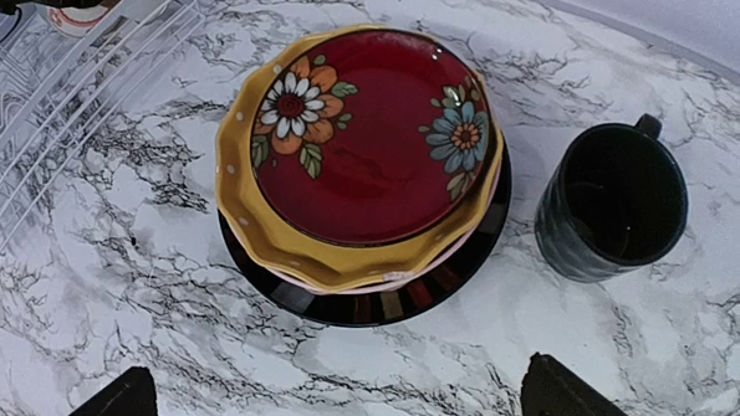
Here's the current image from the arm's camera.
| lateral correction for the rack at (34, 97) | left |
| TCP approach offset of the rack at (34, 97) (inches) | 9.9 |
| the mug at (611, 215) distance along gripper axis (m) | 0.173 |
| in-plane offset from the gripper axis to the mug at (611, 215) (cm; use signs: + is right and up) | +20.9, -6.1 |
